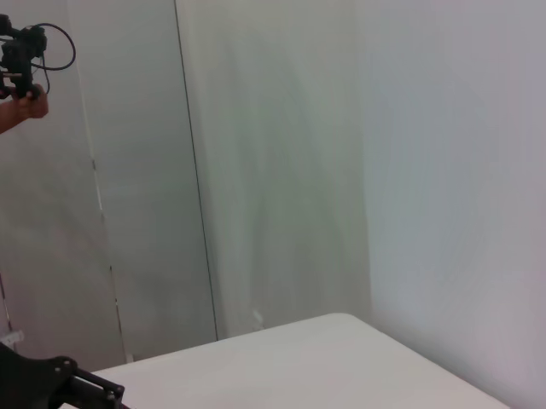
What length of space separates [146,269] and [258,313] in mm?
505

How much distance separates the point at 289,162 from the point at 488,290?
46.8cm

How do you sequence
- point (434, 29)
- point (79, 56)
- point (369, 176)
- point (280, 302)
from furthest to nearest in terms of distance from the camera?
point (79, 56) > point (280, 302) > point (369, 176) > point (434, 29)

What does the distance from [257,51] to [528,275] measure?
0.671 meters

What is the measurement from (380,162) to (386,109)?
2.84 inches

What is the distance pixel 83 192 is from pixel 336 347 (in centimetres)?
108.3

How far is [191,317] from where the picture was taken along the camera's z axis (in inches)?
64.06

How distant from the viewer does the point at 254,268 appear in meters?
1.206

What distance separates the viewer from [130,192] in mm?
1532

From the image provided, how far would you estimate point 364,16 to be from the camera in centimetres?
68.0

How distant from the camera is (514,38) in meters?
0.484

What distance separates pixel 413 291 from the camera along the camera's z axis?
2.229ft

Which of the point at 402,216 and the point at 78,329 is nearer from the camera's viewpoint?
the point at 402,216

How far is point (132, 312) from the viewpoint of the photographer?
161.6 cm

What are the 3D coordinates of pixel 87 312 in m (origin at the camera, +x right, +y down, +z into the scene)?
(-0.590, 0.329, 1.607)

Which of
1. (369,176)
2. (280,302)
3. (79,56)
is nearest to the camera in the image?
(369,176)

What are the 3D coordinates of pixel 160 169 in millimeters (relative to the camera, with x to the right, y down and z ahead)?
(-348, -109, 1528)

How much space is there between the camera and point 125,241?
5.128 feet

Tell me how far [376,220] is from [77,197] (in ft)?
3.537

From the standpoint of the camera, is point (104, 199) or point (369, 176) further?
point (104, 199)

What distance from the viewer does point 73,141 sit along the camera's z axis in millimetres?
1485

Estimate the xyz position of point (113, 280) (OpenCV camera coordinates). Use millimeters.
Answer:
(-506, 229, 1586)

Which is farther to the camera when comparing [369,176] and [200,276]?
[200,276]
